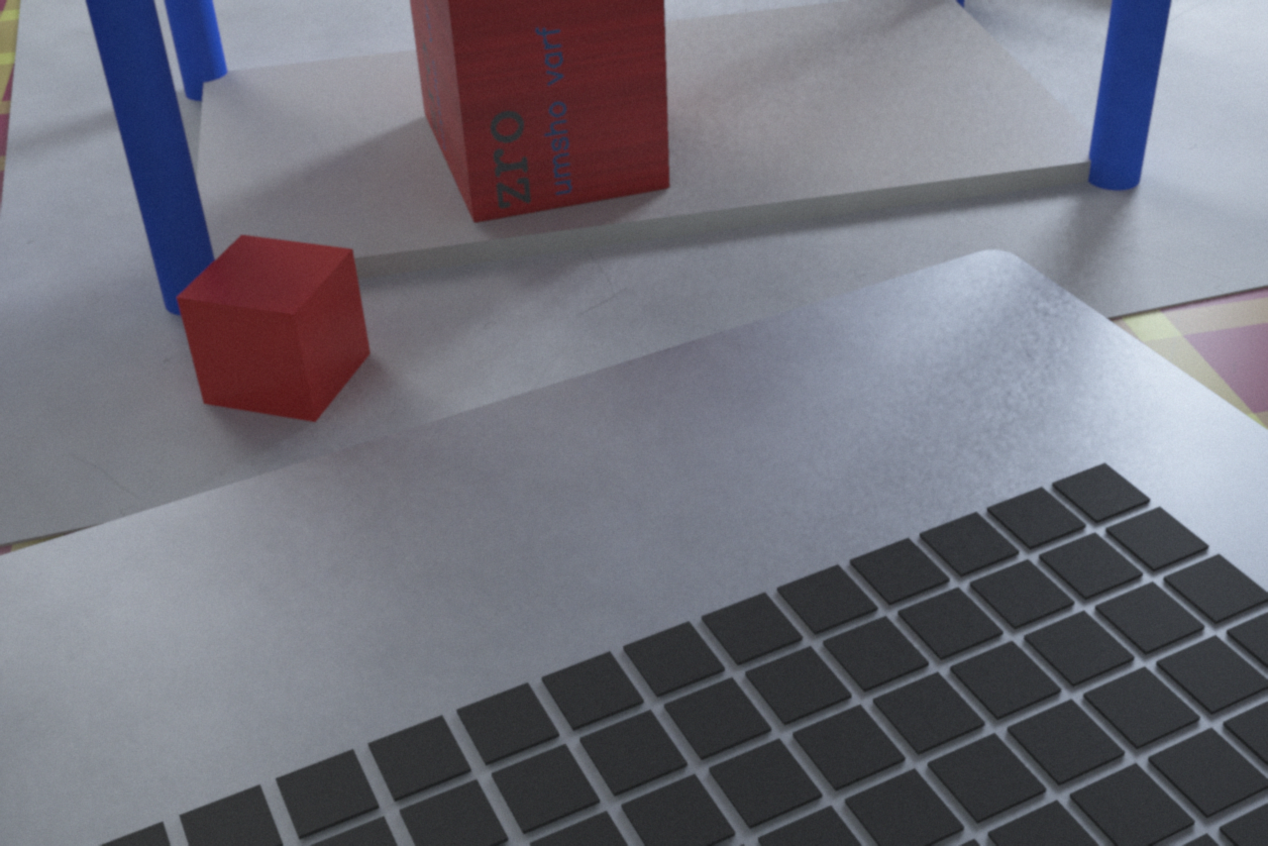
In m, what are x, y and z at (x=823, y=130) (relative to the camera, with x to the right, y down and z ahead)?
(0.066, -0.102, 0.533)

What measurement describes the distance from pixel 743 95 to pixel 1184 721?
32.1 cm

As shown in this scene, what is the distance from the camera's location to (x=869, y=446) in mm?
379

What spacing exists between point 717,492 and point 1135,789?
12.0cm

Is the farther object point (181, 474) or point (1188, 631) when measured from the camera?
point (181, 474)

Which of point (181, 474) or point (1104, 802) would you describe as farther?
point (181, 474)

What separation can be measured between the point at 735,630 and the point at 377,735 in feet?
0.257

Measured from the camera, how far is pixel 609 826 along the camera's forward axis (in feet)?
0.938

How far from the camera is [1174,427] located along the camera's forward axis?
0.380 metres

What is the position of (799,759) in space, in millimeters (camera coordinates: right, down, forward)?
(33, 66, 299)

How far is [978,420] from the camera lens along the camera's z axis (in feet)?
1.265

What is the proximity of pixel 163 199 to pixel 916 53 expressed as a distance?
0.961 ft

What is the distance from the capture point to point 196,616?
0.338 m

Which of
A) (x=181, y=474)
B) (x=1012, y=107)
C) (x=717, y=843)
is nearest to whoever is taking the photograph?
(x=717, y=843)

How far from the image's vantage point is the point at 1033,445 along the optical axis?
14.82 inches

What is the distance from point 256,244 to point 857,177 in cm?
19.8

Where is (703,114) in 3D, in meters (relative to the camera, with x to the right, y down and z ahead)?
(0.025, -0.111, 0.547)

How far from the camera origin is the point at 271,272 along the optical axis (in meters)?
0.414

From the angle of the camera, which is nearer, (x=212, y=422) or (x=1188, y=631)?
(x=1188, y=631)

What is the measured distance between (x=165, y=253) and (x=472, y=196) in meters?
0.095

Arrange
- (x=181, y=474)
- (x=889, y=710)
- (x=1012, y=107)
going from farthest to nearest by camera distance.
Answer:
(x=1012, y=107) → (x=181, y=474) → (x=889, y=710)

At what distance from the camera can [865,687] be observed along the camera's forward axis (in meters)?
0.312

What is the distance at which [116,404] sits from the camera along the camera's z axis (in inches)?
16.83
